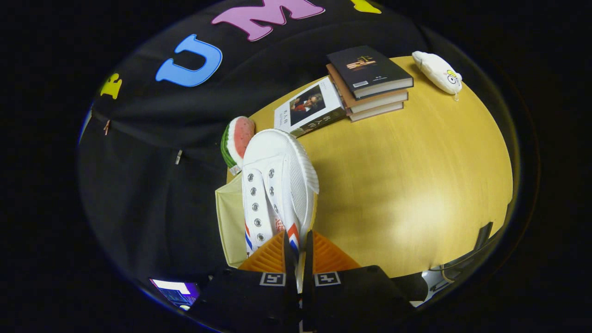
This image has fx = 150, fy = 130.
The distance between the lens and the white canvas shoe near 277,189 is 5.8 in.
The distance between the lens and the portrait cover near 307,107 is 17.3 in.
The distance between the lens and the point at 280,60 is 19.8 in.
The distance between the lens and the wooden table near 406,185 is 11.4 in.
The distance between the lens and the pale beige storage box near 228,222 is 15.9 in.
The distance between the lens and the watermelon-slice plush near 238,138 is 21.8 in.
